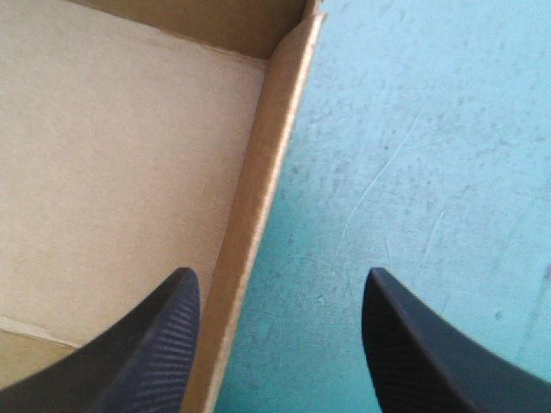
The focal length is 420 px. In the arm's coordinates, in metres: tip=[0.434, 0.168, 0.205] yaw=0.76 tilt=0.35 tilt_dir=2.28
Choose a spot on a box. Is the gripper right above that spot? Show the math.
Box: at (148, 112)
Spot straight below the gripper: (272, 241)
Error right in the image ≈ -0.067 m
Error up in the image ≈ 0.068 m
Image right, in the arm's axes = (cos(yaw), sin(yaw)) = (cos(0.76), sin(0.76)) = (0.725, 0.689)
Image up, in the arm's axes = (-sin(yaw), cos(yaw)) = (-0.689, 0.725)
Move = error right · image right + error up · image up = -0.067 · (0.725, 0.689) + 0.068 · (-0.689, 0.725) = (-0.095, 0.003) m
Target = tip + move = (0.434, 0.168) + (-0.095, 0.003) = (0.339, 0.171) m
Distance to move = √((-0.095)² + 0.003²) = 0.095 m
Lined up (within 0.02 m)? 0.095 ≥ 0.02, so no
